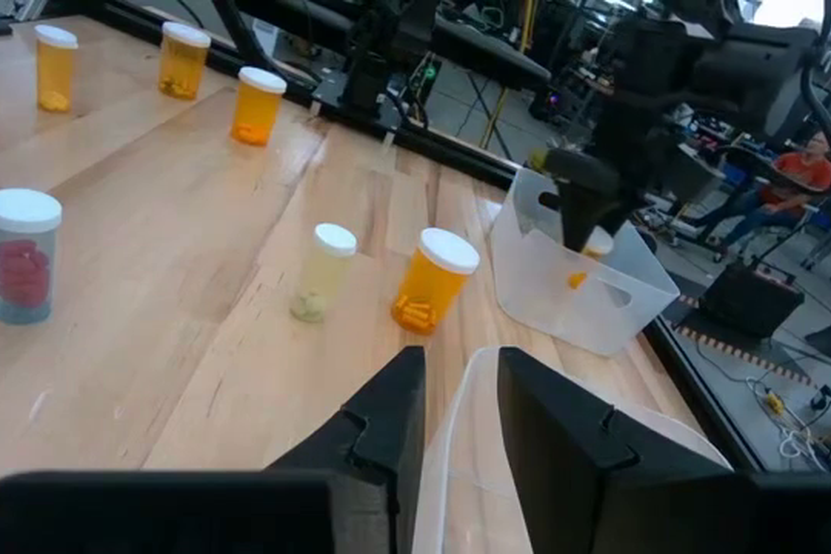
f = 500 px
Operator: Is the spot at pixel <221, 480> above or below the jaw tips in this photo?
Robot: The spot at pixel <221, 480> appears below the jaw tips in the photo.
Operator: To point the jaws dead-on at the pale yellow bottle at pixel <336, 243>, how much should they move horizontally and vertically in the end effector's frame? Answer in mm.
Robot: The in-plane displacement from the gripper axis to the pale yellow bottle at pixel <336, 243> amounts to 61 mm left and 30 mm down.
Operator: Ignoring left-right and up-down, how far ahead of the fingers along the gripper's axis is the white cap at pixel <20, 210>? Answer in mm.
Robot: Something like 115 mm.
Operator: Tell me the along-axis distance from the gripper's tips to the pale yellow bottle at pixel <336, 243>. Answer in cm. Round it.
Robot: The pale yellow bottle at pixel <336, 243> is 19 cm ahead.
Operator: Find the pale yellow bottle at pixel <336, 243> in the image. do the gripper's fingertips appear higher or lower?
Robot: The gripper's fingertips are lower in the image.
